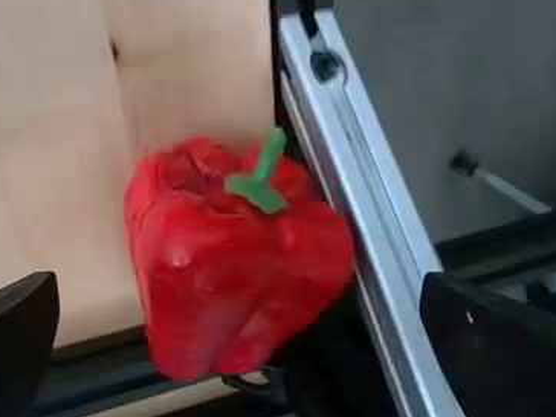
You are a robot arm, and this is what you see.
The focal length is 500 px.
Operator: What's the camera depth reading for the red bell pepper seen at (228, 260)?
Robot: Approx. 142 mm
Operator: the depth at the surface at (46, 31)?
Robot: Approx. 143 mm
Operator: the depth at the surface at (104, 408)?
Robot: Approx. 200 mm
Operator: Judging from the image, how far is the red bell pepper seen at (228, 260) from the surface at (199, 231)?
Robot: Approx. 12 mm
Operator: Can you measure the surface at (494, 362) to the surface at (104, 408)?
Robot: Approx. 165 mm
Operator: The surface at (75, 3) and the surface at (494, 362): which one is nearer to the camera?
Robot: The surface at (494, 362)
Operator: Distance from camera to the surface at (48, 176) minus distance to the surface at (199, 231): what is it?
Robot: Approx. 22 mm
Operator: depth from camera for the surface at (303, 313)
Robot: Approx. 166 mm
